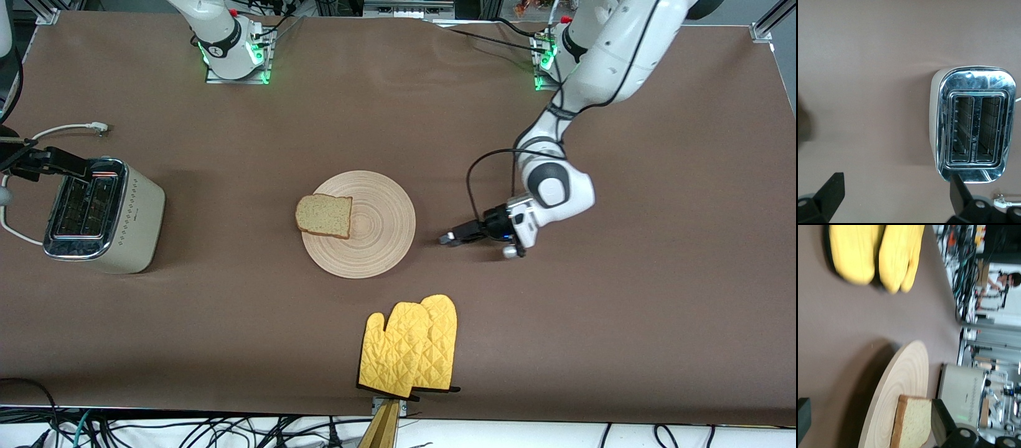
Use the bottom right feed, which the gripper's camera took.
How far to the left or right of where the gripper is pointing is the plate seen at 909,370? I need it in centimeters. Right by 5.6 cm.
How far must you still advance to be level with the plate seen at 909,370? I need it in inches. 8.2 in.
